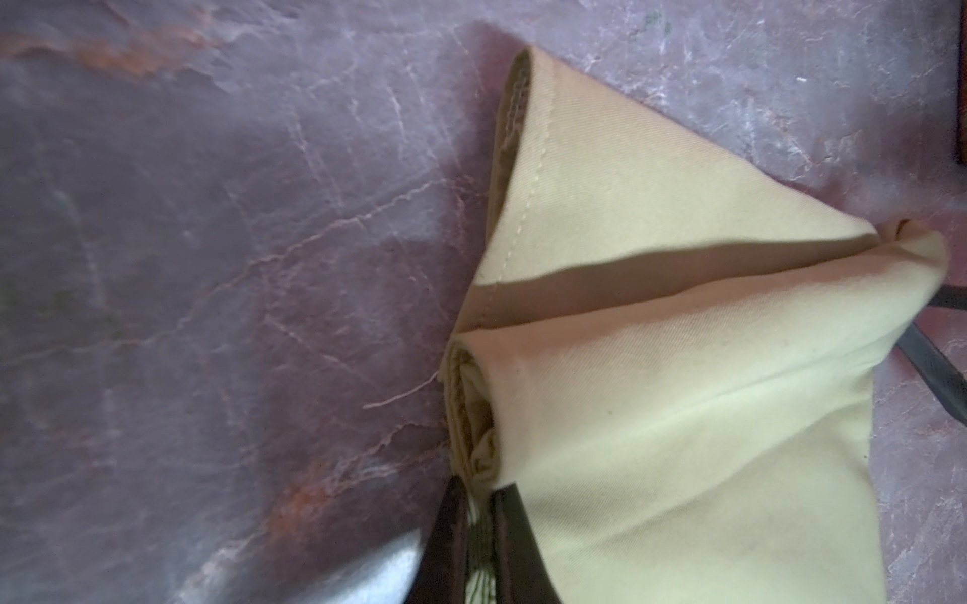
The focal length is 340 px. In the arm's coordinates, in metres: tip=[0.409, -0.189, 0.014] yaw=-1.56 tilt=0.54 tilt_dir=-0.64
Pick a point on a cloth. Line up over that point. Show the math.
Cloth: pixel (686, 311)
Where the gripper would land: (477, 496)
Gap right in the image ≈ 0.052 m
Gap up in the image ≈ 0.047 m
Image right, in the arm's axes = (cos(yaw), sin(yaw)) = (cos(-1.56), sin(-1.56)) = (0.011, -1.000)
Image up, in the arm's axes = (-sin(yaw), cos(yaw)) = (1.000, 0.011)
Move = gap right * image right + gap up * image up = 0.052 * (0.011, -1.000) + 0.047 * (1.000, 0.011) = (0.048, -0.051) m
Target = tip + move = (0.409, -0.189) + (0.048, -0.051) = (0.457, -0.240) m
Distance to move = sqrt(0.048^2 + (-0.051)^2) = 0.070 m
Lined up before the move (within 0.02 m)? 0.070 >= 0.02, so no
